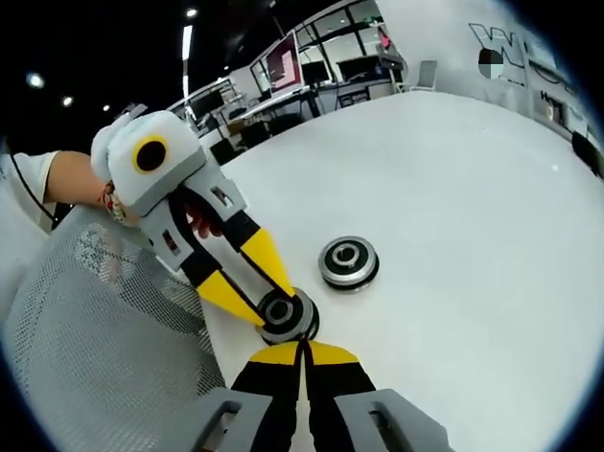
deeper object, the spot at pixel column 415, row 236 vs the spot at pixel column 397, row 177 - the spot at pixel column 397, row 177
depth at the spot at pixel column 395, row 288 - 13 centimeters
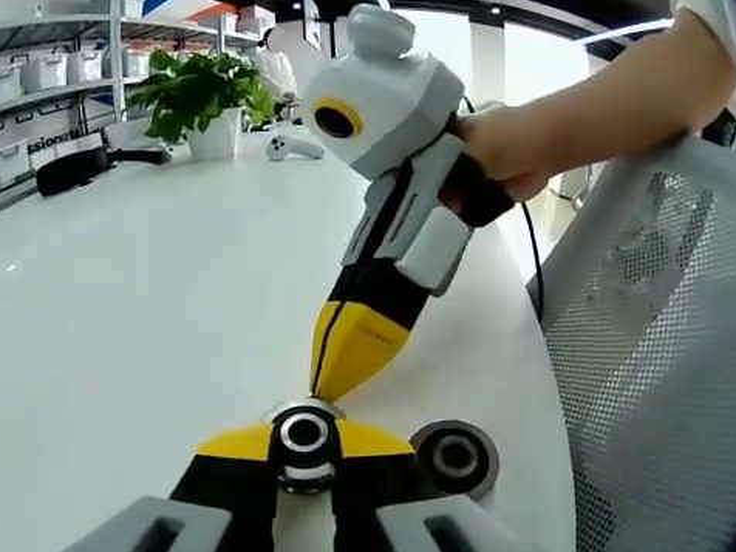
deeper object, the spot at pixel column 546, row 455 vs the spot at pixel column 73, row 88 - the spot at pixel column 73, row 88
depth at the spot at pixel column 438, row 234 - 13 centimeters
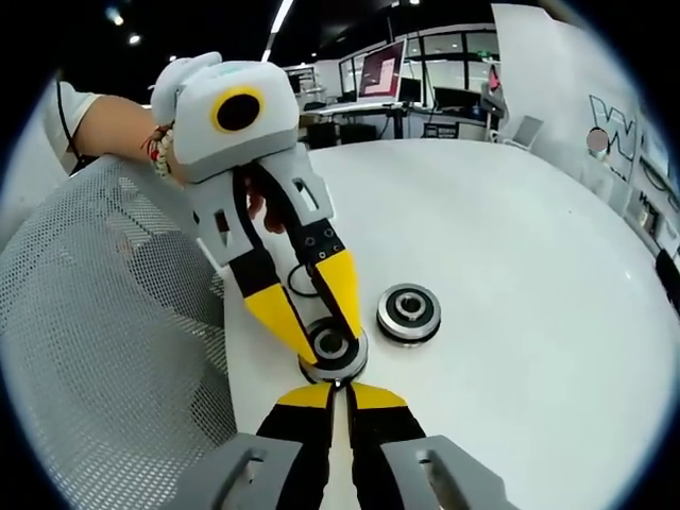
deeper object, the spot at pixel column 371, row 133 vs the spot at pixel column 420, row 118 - the spot at pixel column 371, row 133
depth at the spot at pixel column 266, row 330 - 15 centimeters
